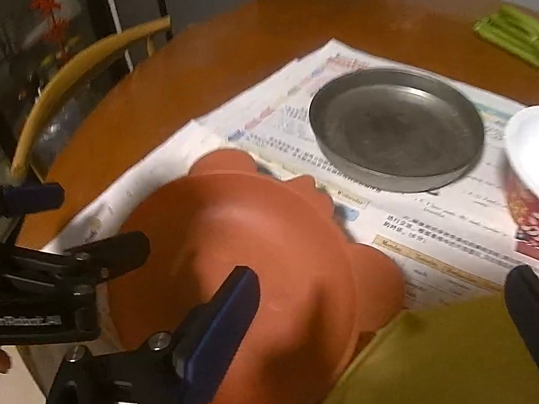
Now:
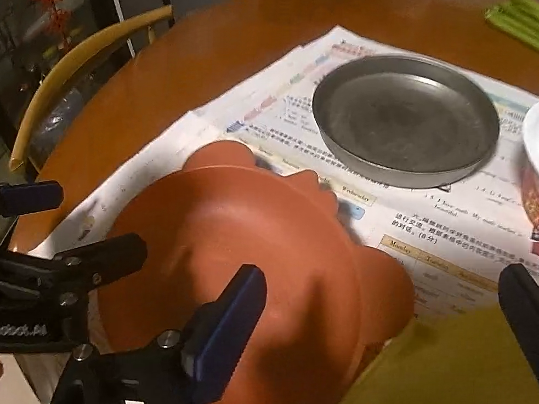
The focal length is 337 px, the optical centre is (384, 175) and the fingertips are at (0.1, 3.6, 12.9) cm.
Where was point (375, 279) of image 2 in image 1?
[368, 275]
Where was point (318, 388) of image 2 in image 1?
[314, 375]
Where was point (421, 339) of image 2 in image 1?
[411, 328]
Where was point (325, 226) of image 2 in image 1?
[323, 227]
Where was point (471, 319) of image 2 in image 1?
[459, 312]
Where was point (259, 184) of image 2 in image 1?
[261, 188]
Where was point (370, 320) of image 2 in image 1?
[364, 312]
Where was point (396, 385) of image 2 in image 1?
[389, 372]
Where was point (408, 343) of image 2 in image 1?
[399, 332]
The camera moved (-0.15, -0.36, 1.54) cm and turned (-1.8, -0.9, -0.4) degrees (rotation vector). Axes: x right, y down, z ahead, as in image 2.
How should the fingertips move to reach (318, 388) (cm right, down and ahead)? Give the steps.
In image 1: (314, 375)
Lens distortion: too large to triangulate
Depth ≈ 12.2 cm
Right of the camera ≈ -2.9 cm
Down from the camera ≈ 9.2 cm
Offset = (right, down, depth) − fingertips = (-2.9, 9.2, 12.2) − (0.1, 3.6, 12.9) = (-3.0, 5.6, -0.7) cm
Is that point where the fingertips would close? no
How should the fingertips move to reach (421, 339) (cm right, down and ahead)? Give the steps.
In image 1: (411, 328)
Lens distortion: too large to triangulate
Depth ≈ 13.4 cm
Right of the camera ≈ 1.6 cm
Down from the camera ≈ 7.1 cm
Offset = (right, down, depth) − fingertips = (1.6, 7.1, 13.4) − (0.1, 3.6, 12.9) = (1.5, 3.5, 0.5) cm
Is that point where the fingertips would close? no
